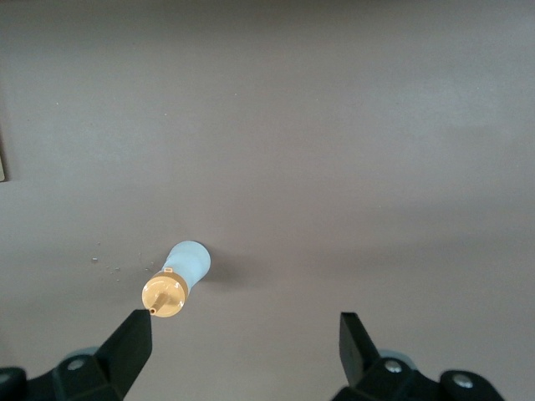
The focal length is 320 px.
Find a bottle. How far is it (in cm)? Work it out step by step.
Position in the image: (164, 294)
Edges: (161, 269), (190, 289)
Size in the image = sqrt((190 - 161)^2 + (289 - 269)^2) = 35 px
Physical size: about 4.5 cm
Depth = focal length * physical size / size in the image = 320 * 4.5 / 35 = 41.1 cm
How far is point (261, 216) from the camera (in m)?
0.544
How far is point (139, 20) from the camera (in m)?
0.503
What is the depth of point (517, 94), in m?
0.525
